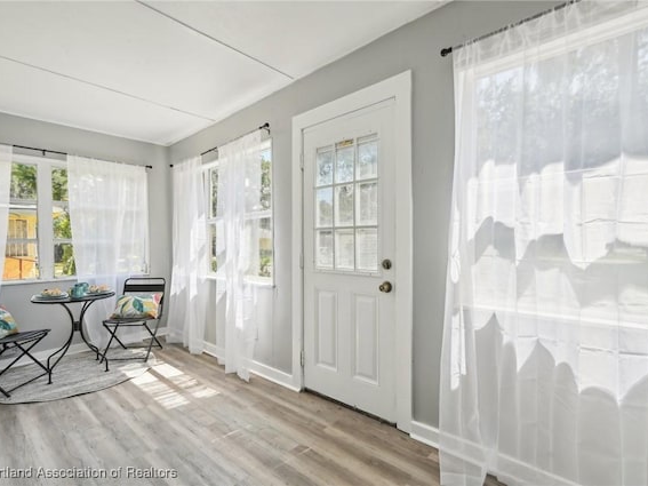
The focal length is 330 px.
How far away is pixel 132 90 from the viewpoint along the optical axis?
9.91 ft

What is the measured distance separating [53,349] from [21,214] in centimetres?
150

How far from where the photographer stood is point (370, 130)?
7.37 ft

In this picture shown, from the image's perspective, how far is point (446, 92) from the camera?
1.88 m

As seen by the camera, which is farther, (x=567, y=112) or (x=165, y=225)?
(x=165, y=225)

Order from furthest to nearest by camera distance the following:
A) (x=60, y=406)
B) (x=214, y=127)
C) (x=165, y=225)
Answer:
(x=165, y=225), (x=214, y=127), (x=60, y=406)

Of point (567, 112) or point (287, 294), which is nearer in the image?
point (567, 112)

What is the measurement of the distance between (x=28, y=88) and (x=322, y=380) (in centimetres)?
355

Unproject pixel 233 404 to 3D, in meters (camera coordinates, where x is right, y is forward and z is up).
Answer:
(-0.68, 2.55, -1.23)

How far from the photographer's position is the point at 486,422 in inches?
64.8

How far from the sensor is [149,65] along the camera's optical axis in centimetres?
259

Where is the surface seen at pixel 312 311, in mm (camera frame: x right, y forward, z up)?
(-87, 2665, -551)

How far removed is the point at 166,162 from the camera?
4616 millimetres

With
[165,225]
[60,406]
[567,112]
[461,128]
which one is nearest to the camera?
[567,112]

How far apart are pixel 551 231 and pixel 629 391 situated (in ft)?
2.23

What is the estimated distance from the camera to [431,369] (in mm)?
1966

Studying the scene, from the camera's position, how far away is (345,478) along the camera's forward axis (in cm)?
171

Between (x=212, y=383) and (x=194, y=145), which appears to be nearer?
(x=212, y=383)

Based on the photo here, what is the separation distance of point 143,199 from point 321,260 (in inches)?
118

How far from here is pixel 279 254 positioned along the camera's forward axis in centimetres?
294

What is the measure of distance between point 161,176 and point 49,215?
130 cm

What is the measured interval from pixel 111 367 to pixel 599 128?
4.20 meters

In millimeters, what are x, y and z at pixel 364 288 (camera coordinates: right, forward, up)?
(285, 2316, -321)
